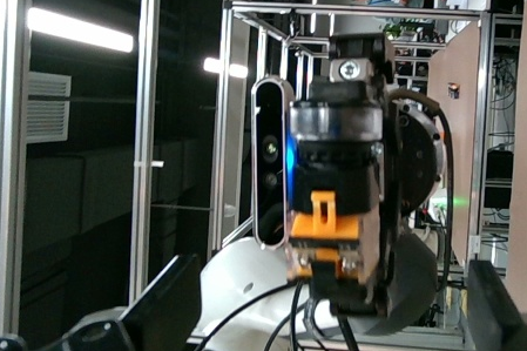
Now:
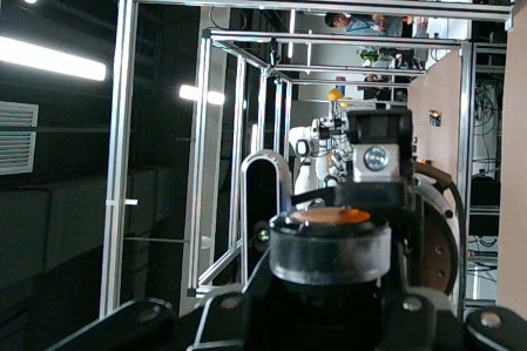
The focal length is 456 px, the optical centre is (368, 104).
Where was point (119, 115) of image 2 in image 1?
[144, 82]
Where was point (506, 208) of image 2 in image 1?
[518, 175]
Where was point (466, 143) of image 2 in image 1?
[483, 115]
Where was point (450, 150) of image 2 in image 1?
[467, 122]
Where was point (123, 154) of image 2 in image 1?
[149, 118]
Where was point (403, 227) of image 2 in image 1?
moved
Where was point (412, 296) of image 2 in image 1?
on the gripper
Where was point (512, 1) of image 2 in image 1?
out of view
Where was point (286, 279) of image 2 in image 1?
moved
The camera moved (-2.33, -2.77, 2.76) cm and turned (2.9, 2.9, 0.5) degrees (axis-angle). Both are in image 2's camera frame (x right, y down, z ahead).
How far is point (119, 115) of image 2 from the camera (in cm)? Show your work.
Match in image 1: (144, 82)
Lens distortion: small
With the camera's turn undone = (144, 82) rotated by (-2.9, -2.9, -0.5) degrees = (115, 107)
Parallax in y = 107 - 115 = -8 px, too small to triangulate
Depth by eye ~ 138.7 cm
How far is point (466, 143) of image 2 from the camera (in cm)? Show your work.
Match in image 1: (483, 115)
Lens distortion: small
With the camera's turn undone = (483, 115) rotated by (-2.9, -2.9, -0.5) degrees = (459, 137)
Parallax in x = 459 - 466 = -7 px, too small to triangulate
Depth by eye ~ 200.4 cm
